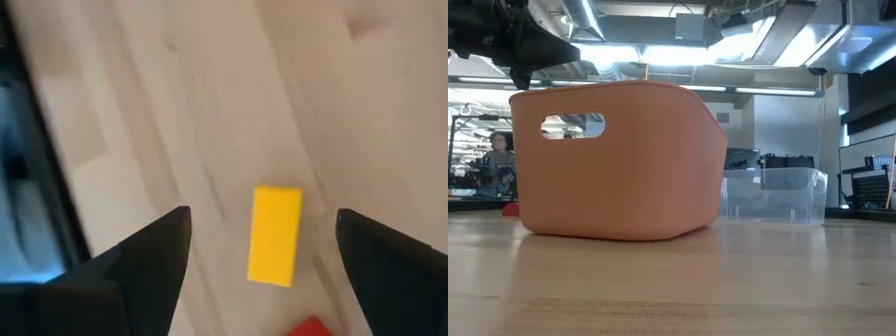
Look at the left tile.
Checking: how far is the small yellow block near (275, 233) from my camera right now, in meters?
0.189 meters
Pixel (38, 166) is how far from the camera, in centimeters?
25.6 centimeters
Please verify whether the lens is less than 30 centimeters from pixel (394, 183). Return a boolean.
True
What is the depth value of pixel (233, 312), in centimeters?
21.9 centimeters
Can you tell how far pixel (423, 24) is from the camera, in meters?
0.166 meters
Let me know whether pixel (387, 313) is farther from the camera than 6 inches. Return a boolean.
False
